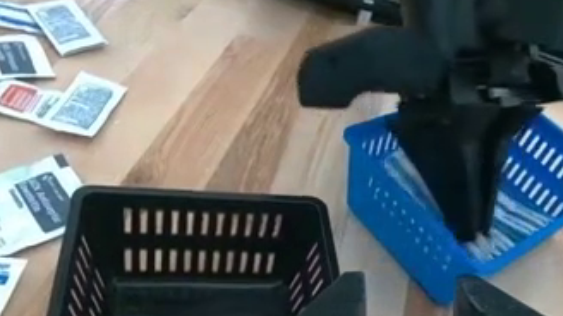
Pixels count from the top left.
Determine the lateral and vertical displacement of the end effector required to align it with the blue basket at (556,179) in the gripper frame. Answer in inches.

right 4.9 inches / down 2.6 inches

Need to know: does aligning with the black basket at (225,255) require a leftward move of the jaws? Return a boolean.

true

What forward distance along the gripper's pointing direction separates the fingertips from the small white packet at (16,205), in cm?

17.3 centimetres

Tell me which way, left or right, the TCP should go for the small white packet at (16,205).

left

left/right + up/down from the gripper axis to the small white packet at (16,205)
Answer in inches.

left 7.5 inches / down 1.9 inches

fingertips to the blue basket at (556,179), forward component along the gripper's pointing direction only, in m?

0.264 metres

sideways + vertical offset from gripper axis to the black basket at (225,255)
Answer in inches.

left 3.1 inches / down 2.7 inches

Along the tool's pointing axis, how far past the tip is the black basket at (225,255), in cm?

15.6 centimetres

